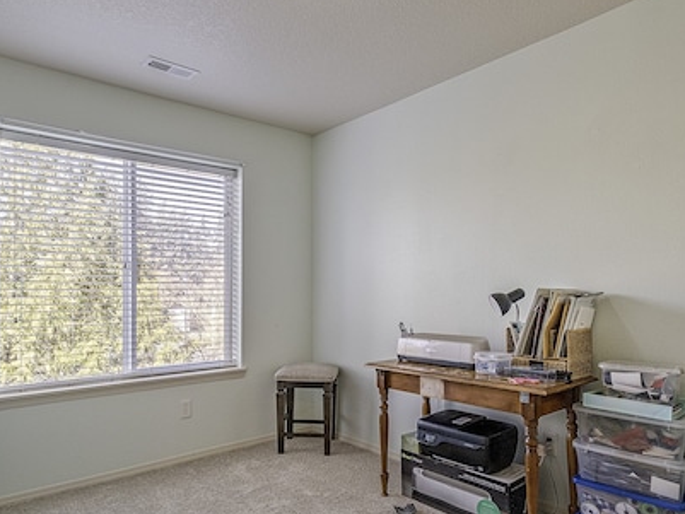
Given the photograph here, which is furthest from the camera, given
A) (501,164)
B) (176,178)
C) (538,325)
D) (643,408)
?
(176,178)

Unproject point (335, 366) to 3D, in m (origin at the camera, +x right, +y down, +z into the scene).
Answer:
(-0.06, 0.87, 3.71)

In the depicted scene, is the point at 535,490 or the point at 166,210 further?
the point at 166,210

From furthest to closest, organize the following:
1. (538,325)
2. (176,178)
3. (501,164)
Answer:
(176,178), (501,164), (538,325)

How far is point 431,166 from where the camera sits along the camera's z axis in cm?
316

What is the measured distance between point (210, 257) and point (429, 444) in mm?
2019

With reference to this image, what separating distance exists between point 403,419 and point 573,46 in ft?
7.85

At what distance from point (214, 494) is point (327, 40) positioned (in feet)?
8.46

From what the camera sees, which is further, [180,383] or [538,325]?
[180,383]

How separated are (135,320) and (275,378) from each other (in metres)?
1.06

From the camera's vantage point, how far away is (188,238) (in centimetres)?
338

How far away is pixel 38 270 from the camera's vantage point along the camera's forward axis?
8.88ft

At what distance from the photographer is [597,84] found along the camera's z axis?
244cm

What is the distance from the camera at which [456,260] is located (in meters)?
2.98

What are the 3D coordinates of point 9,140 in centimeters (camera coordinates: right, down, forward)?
(-190, -65, 267)

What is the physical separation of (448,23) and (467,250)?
1237 mm

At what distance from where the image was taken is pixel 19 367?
2.62 m

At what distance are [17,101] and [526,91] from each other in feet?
9.32

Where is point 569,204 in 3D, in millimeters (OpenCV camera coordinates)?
(1156, -262, 2501)

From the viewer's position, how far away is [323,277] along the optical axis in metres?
3.91

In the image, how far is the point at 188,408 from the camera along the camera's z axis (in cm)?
320

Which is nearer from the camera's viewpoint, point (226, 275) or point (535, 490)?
point (535, 490)

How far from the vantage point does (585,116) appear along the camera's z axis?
8.11 feet
